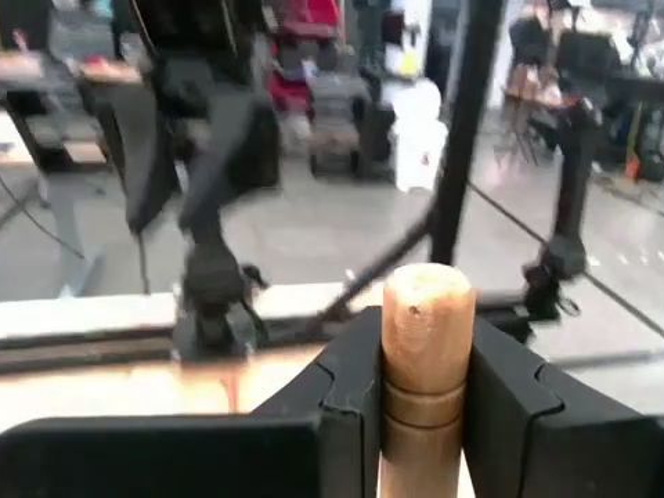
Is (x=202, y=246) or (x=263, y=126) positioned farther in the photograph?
(x=202, y=246)

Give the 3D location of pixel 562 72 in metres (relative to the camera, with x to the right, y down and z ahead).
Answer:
(2.764, -2.119, 5.113)

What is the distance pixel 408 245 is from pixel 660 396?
191.1 centimetres

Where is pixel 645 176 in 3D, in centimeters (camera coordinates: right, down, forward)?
(376.7, -87.7, 501.3)

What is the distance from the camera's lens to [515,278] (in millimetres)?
2790

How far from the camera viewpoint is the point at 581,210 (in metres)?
0.738

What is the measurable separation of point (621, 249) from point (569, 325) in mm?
1444

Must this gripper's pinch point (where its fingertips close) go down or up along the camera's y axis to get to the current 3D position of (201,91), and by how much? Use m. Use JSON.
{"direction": "up", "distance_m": 0.104}

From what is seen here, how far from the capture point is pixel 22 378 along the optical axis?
663mm

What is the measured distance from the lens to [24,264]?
2541 mm

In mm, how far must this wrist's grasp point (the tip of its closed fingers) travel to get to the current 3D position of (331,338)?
666

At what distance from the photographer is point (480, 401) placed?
2.91 inches

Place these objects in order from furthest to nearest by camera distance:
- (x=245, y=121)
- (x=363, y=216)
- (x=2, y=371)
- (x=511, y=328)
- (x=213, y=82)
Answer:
(x=363, y=216) → (x=511, y=328) → (x=2, y=371) → (x=213, y=82) → (x=245, y=121)

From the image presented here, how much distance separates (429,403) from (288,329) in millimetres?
687

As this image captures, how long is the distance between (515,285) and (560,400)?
9.417 feet

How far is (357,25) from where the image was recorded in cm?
431.8

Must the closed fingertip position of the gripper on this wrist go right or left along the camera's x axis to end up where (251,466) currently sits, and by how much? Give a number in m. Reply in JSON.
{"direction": "left", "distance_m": 0.027}

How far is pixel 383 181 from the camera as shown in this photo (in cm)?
438.0

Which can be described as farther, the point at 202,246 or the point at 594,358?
the point at 594,358

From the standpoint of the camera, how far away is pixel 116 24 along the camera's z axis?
13.740 ft

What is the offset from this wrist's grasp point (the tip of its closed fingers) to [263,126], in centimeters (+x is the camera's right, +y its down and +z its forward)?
(-5.6, -8.4, 13.1)

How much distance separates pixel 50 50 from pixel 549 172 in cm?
514.1

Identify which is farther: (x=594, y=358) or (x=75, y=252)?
(x=75, y=252)

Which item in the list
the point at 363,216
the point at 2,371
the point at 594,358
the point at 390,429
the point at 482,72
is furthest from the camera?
the point at 363,216

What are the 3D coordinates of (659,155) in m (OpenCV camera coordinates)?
(3.850, -1.104, 4.888)

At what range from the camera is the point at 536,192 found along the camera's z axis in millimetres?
4380

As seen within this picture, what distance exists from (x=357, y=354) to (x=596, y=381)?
2295 mm
